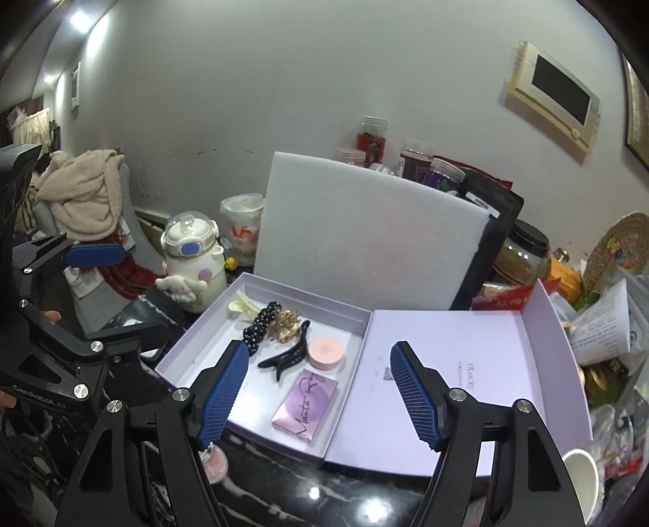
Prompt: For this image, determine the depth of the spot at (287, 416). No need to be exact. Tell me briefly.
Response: That's 260 mm.

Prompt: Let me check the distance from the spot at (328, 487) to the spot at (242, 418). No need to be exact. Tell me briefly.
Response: ~135 mm

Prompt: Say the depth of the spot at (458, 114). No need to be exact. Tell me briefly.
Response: 363 mm, roughly.

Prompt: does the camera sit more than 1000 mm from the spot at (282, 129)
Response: no

